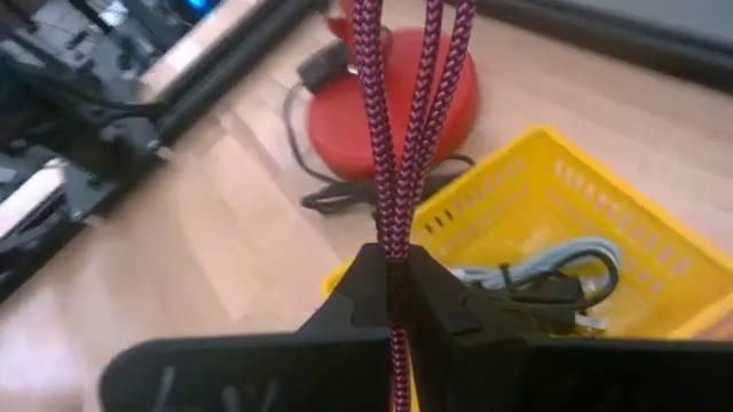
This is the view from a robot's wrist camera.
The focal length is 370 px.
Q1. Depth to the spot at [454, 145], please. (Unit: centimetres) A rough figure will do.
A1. About 27 centimetres.

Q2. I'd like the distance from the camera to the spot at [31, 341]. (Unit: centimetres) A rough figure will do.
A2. Somewhere near 36 centimetres.

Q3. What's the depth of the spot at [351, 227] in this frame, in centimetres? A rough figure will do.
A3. Around 28 centimetres.

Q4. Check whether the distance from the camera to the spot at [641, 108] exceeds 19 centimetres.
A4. yes

